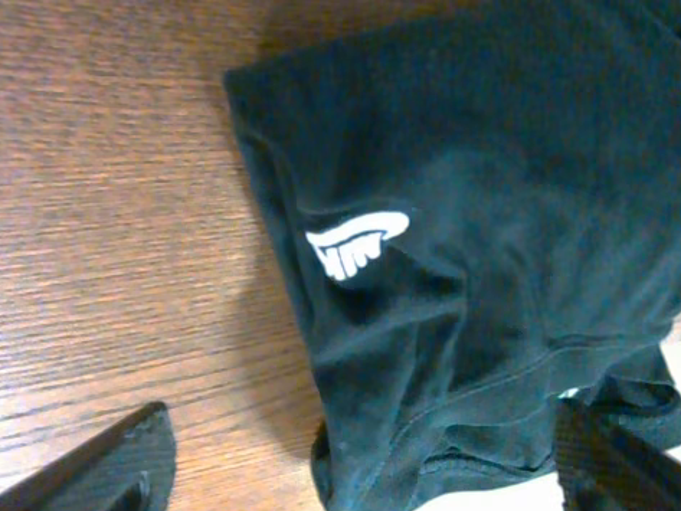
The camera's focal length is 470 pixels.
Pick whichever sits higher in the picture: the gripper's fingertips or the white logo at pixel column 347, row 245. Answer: the white logo at pixel column 347, row 245
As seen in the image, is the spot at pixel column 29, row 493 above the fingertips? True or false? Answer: false
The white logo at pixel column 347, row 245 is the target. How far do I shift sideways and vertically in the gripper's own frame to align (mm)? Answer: left by 4 millimetres, up by 22 millimetres
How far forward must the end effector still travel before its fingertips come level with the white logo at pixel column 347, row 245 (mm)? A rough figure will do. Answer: 39 millimetres
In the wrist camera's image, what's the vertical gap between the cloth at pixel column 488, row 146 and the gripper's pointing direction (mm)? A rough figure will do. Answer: up by 46 millimetres
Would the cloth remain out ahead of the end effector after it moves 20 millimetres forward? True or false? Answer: true
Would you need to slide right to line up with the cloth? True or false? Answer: true
